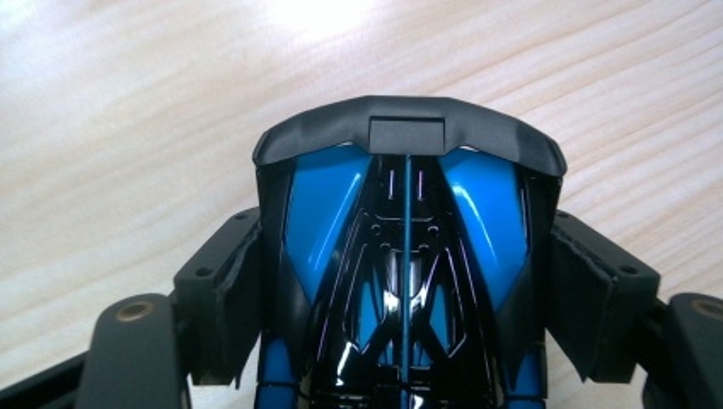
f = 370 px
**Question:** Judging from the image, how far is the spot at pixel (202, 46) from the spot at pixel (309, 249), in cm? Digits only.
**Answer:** 12.3

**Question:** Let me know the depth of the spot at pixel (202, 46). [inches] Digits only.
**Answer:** 6.1

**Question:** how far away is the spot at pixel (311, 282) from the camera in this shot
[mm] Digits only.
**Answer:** 77

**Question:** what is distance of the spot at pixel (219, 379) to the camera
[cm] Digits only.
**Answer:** 6.8

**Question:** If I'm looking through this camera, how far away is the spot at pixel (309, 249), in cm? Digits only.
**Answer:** 7.7

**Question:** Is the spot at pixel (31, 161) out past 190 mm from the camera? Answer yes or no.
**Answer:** no

